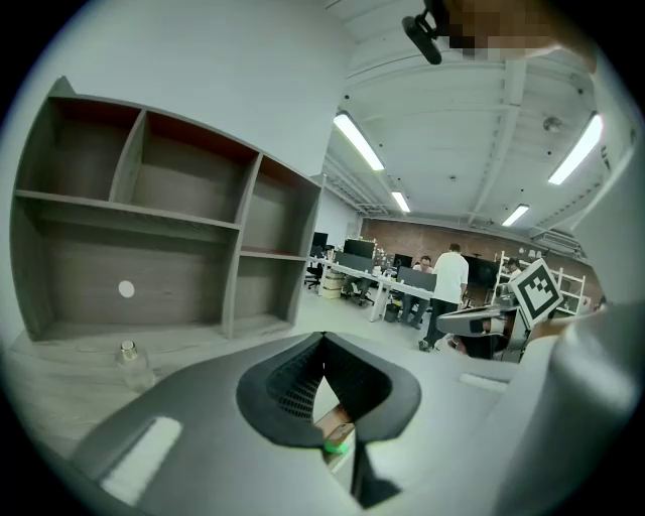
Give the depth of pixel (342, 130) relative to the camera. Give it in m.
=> 1.45 m
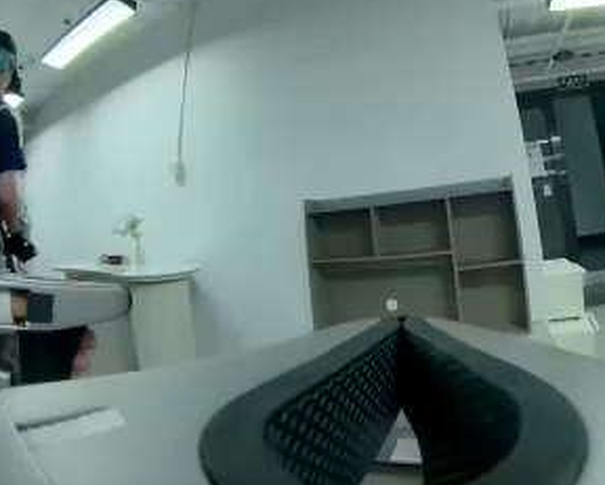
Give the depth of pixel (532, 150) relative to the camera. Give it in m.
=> 3.08 m
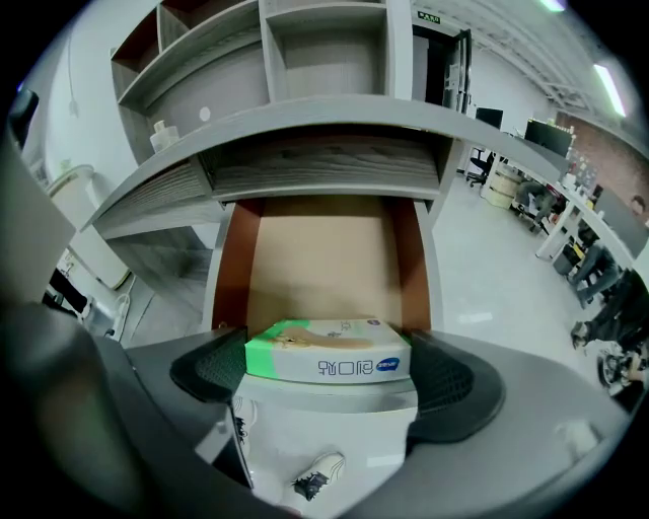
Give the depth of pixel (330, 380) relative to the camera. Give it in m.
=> 0.07 m
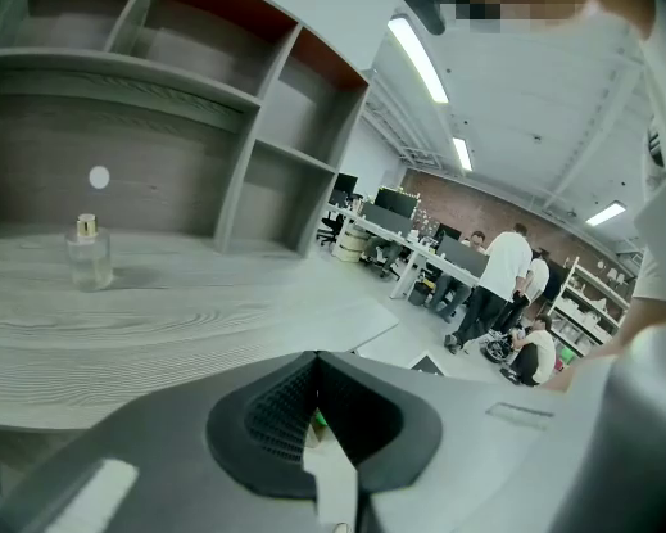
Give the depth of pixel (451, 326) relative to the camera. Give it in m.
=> 2.47 m
